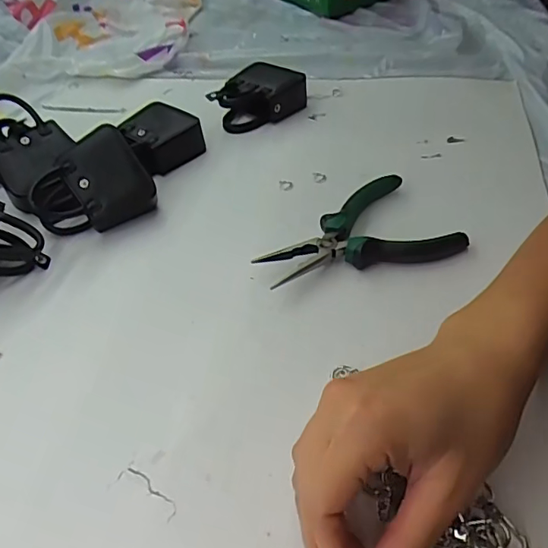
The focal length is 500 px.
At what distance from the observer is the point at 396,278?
377 millimetres

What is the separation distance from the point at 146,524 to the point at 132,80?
54.1 cm

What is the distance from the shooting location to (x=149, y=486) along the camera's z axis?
0.916 ft

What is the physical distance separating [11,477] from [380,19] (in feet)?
2.381

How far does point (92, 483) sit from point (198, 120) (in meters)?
0.348

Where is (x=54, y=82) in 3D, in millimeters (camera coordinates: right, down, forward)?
(-286, -249, 652)

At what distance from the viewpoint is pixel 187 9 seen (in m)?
0.797

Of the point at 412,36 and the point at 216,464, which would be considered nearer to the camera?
the point at 216,464

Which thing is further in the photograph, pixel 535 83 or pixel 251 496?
pixel 535 83

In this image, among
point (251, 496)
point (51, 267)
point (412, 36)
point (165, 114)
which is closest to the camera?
point (251, 496)

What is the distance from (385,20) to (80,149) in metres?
0.516

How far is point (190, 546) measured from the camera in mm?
257

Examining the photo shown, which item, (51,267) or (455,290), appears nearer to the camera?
(455,290)

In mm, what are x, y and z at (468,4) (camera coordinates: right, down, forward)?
(278, -385, 716)

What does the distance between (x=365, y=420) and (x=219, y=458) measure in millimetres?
121

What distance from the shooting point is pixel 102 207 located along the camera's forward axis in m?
0.423

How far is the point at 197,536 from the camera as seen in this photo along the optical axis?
0.261 meters

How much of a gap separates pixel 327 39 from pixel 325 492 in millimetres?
623

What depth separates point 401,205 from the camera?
448mm

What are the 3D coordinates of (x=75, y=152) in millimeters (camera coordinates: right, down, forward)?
(-167, -102, 421)

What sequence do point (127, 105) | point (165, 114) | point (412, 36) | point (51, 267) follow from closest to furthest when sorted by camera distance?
point (51, 267)
point (165, 114)
point (127, 105)
point (412, 36)

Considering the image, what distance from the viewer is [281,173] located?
471 mm

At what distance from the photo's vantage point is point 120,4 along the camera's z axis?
812 millimetres
